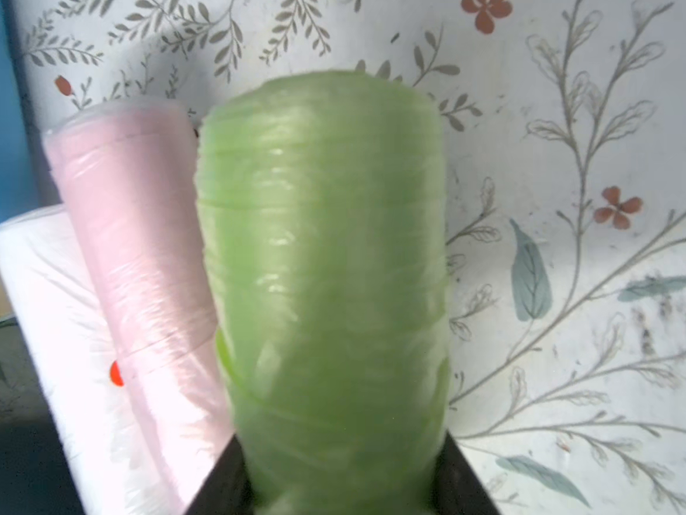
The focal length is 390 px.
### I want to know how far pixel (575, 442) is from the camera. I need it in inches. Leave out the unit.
6.0

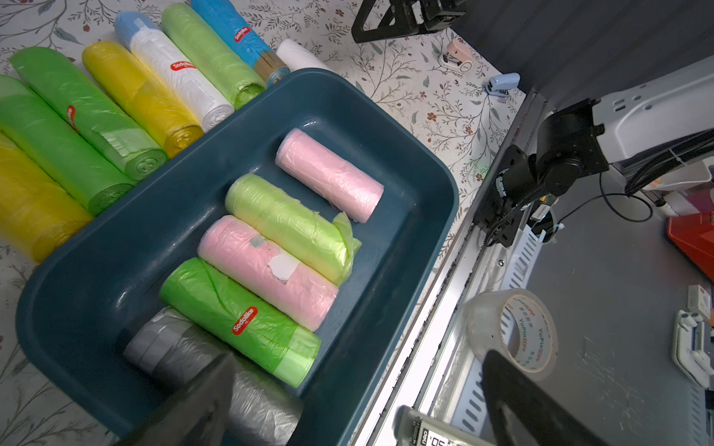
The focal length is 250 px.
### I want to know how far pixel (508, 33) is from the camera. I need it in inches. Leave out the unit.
21.3

